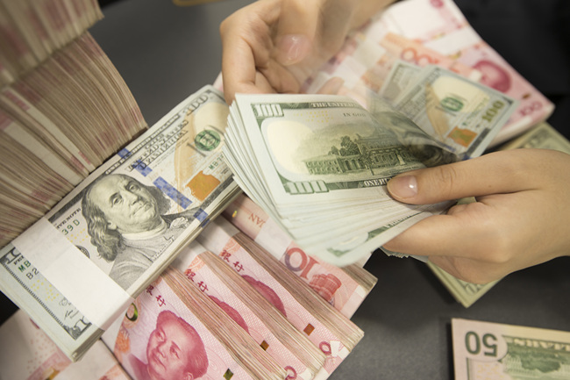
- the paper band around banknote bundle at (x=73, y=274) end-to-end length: 6cm
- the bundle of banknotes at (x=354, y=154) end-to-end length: 13cm
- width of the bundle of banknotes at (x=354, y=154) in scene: 7cm
